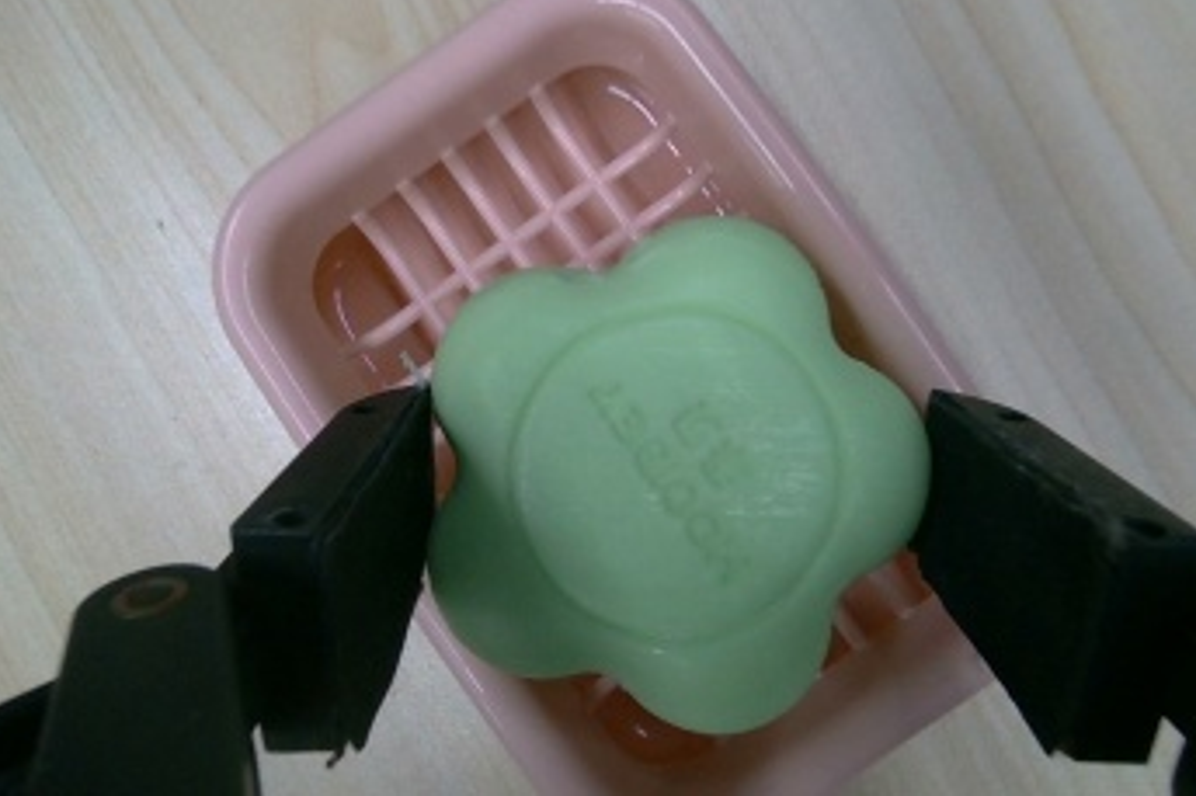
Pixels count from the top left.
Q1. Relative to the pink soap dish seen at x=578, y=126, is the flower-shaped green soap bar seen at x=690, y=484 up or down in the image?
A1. down

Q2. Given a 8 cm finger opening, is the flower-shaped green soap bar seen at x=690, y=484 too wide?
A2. no

